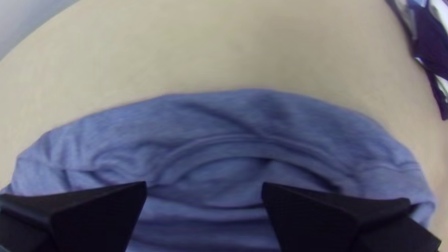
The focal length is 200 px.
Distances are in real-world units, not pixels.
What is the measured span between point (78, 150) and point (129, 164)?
0.055m

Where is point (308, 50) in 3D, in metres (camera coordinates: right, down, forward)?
(0.089, -0.078, 0.184)

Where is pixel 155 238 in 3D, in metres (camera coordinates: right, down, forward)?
(-0.054, 0.092, 0.137)

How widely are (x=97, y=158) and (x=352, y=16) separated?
13.52 inches

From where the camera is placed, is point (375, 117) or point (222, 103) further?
point (375, 117)

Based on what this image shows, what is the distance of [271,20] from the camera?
0.611ft

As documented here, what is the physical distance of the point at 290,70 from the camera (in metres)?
0.178

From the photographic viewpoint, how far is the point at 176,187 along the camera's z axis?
0.479 feet

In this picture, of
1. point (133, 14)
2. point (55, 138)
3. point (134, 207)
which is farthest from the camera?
point (133, 14)

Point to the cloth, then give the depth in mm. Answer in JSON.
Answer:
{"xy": [217, 115], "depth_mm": 151}

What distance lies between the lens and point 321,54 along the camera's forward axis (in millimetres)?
185

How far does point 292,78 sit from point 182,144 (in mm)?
116

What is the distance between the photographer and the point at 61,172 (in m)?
0.136

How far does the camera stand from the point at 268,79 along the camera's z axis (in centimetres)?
17.4

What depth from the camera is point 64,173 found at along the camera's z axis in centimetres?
13.7

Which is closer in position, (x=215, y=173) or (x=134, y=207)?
(x=134, y=207)

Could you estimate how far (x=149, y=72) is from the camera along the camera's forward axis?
0.167 metres

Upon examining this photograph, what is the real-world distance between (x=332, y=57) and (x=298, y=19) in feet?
0.183
